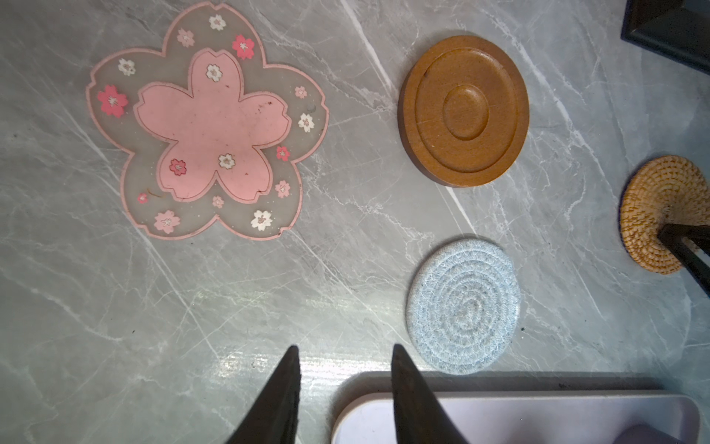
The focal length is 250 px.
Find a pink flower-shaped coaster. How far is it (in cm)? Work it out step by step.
Pixel: (215, 119)
Edge pixels: (121, 189), (308, 77)
Size in the image = sqrt((308 - 121)^2 + (189 - 77)^2) = 218 px
Real size: about 14.9 cm
Distance = focal length * real size / size in the image = 250 * 14.9 / 218 = 17.1 cm
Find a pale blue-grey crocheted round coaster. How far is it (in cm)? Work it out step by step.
Pixel: (464, 292)
Edge pixels: (450, 373), (477, 239)
Size in the image = sqrt((477 - 450)^2 + (373 - 239)^2) = 137 px
Real size: about 10.9 cm
Distance = focal length * real size / size in the image = 250 * 10.9 / 137 = 19.9 cm
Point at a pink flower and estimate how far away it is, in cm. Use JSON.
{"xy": [114, 100], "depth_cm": 16.4}
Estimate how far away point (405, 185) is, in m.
0.202
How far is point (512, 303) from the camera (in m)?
0.218
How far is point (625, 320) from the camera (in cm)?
24.6
